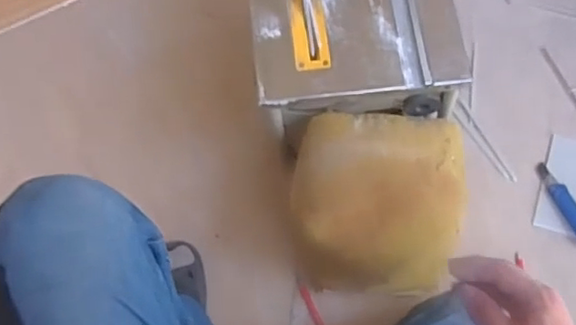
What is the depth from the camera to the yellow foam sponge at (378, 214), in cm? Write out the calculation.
Edges: (379, 113), (379, 290)
True size across the line of sight ≈ 25.0 cm
Size in the image = 290 - 113 = 177 px
Focal length ≈ 590 px
Distance = focal length × true size / size in the image = 590 × 25.0 / 177 = 83.3 cm
